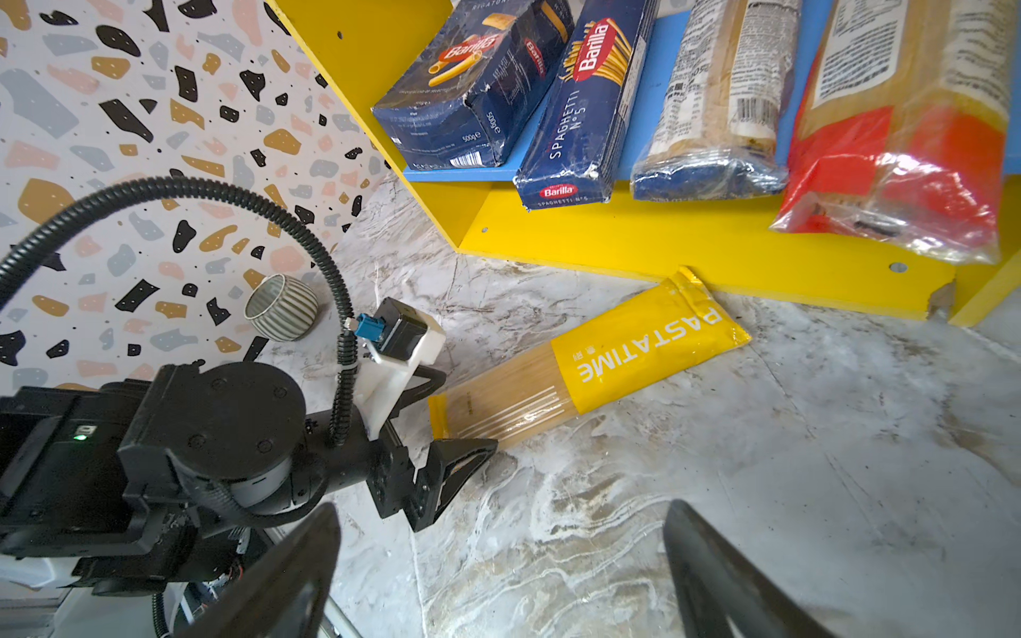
To fit around the ribbed grey bowl, the fingers should spread 11.5 cm.
